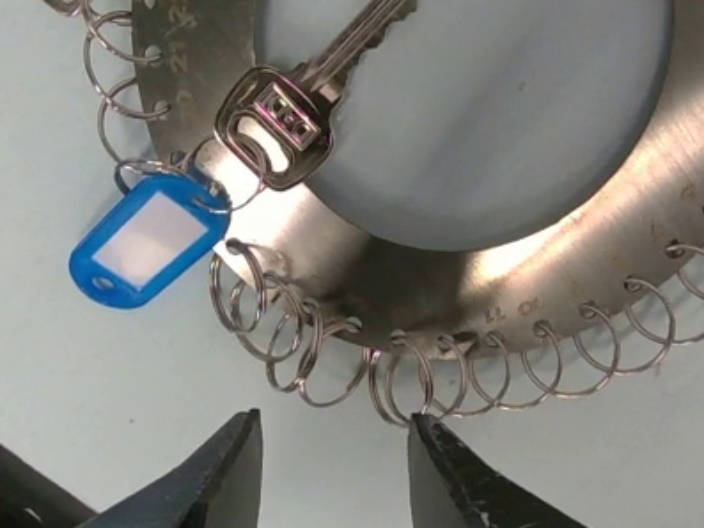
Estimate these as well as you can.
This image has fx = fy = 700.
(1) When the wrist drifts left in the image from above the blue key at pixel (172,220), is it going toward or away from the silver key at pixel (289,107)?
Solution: Away from
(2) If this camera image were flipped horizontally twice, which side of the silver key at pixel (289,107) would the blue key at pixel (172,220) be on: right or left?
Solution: Left
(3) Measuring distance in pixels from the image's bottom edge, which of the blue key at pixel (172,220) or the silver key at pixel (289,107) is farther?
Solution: The silver key
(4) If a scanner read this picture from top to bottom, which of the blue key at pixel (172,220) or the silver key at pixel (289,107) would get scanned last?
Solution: The blue key
